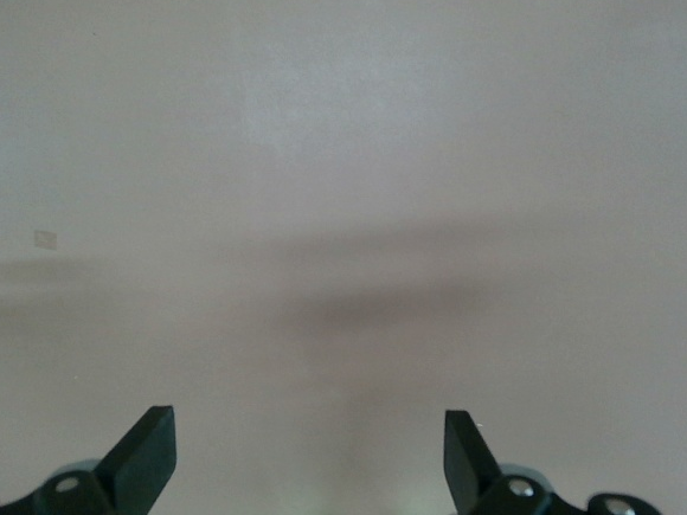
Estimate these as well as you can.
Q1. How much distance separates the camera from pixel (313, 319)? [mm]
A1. Close to 601 millimeters.

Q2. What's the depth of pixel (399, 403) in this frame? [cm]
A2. Its depth is about 62.5 centimeters.

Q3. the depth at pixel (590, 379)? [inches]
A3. Close to 23.9 inches.

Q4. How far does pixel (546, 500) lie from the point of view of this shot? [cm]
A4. That's 10.1 centimeters.

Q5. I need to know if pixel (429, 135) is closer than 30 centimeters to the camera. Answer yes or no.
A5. No.

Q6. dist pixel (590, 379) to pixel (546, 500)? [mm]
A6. ~591 millimeters

